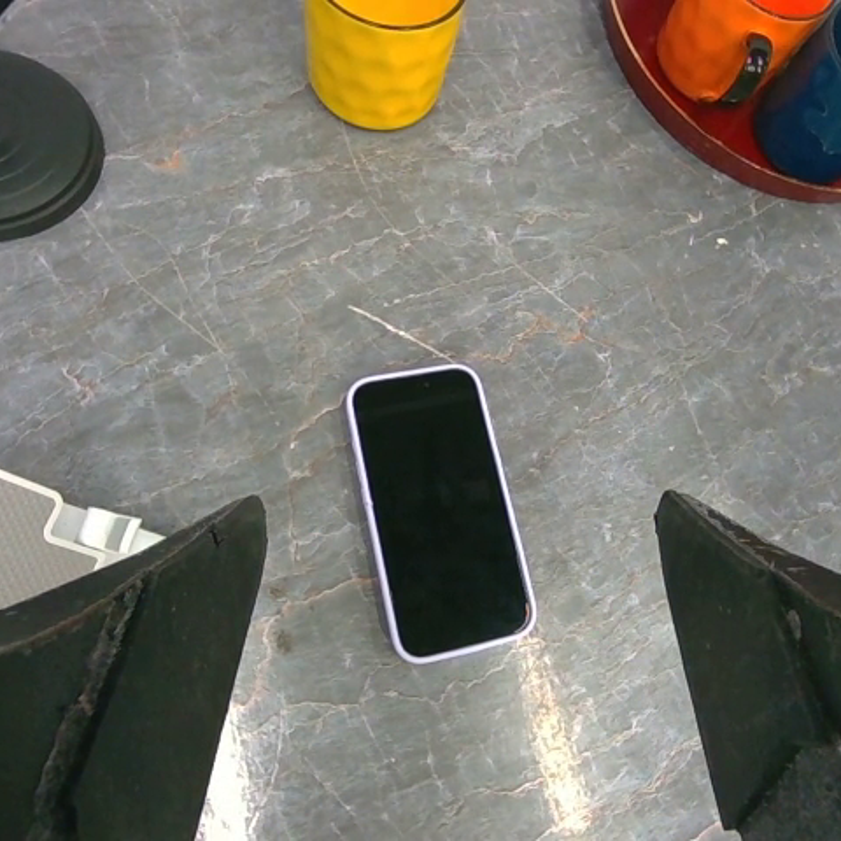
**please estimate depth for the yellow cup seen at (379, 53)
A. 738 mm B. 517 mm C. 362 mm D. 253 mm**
C. 362 mm

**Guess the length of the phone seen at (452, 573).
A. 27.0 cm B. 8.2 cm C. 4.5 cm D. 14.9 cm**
D. 14.9 cm

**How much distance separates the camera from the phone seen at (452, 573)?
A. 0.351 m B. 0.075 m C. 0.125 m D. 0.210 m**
A. 0.351 m

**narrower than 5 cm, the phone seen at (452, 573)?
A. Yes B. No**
B. No

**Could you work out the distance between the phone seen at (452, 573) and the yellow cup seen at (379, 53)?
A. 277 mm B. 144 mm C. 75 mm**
A. 277 mm

